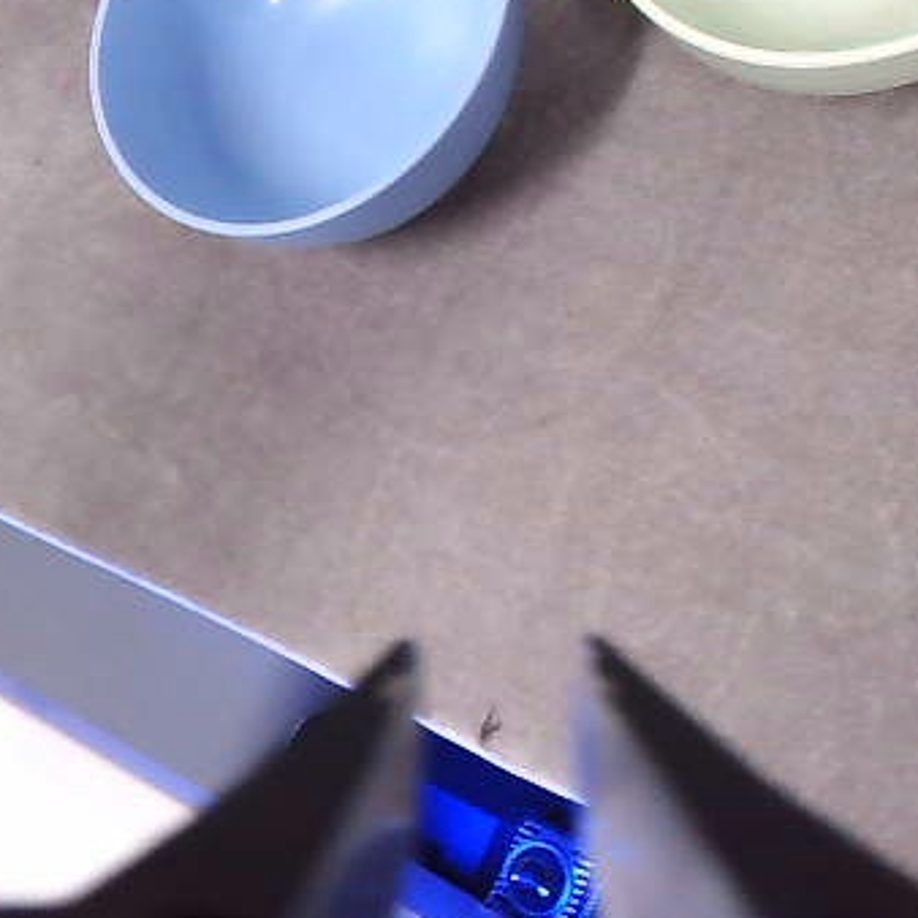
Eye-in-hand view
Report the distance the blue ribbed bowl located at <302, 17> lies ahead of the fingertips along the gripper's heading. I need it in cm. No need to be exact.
Approx. 32 centimetres
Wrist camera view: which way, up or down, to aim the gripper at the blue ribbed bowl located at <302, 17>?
Up
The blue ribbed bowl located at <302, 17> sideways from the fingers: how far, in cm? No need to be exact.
Left 7 centimetres
